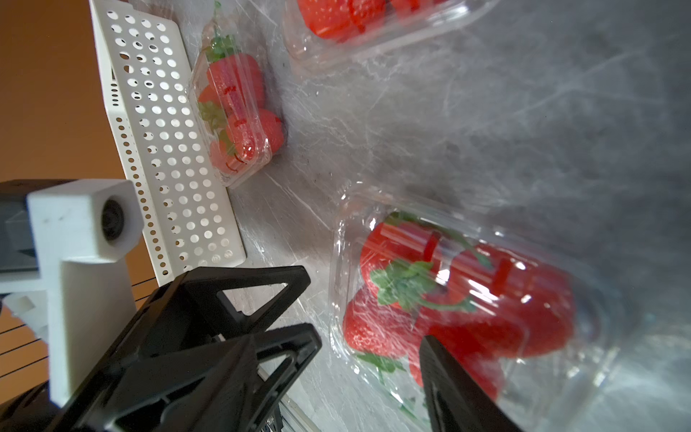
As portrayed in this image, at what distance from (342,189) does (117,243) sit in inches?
4.93

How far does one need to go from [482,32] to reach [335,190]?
110mm

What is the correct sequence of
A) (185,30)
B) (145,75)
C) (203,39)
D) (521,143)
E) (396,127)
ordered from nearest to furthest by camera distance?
(521,143), (396,127), (203,39), (145,75), (185,30)

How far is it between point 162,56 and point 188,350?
1.088ft

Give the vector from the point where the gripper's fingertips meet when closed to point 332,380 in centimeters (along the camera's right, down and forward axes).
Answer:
(-0.6, 10.2, 13.9)

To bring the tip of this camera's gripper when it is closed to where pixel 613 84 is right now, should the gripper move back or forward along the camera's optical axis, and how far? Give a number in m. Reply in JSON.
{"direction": "back", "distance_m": 0.021}

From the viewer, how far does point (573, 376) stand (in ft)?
0.319

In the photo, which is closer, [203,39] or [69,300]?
[69,300]

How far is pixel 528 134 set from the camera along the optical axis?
9.1 centimetres

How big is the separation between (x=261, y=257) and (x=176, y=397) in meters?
0.189

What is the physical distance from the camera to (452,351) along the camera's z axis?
10.0cm

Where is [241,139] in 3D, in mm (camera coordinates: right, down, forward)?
(-70, -48, 175)

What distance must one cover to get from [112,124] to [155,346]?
49.1 cm

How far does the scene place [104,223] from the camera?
114 millimetres

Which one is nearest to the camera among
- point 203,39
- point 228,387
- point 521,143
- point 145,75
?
point 228,387

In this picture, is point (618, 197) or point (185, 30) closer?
point (618, 197)

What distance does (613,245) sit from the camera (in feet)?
0.267

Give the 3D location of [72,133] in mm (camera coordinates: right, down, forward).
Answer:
(-513, -138, 465)

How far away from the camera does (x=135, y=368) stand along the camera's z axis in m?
0.101

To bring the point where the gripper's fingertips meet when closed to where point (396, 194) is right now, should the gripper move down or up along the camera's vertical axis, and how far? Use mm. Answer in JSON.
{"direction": "up", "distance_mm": 60}

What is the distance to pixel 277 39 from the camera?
0.183m

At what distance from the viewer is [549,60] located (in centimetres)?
8.3

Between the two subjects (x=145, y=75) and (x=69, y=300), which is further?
(x=145, y=75)

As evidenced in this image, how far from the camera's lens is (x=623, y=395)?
88 millimetres

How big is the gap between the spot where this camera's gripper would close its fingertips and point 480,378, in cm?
5.7

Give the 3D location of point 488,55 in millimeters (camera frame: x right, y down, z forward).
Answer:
(58, -57, 94)

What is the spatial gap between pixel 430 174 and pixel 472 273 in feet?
0.160
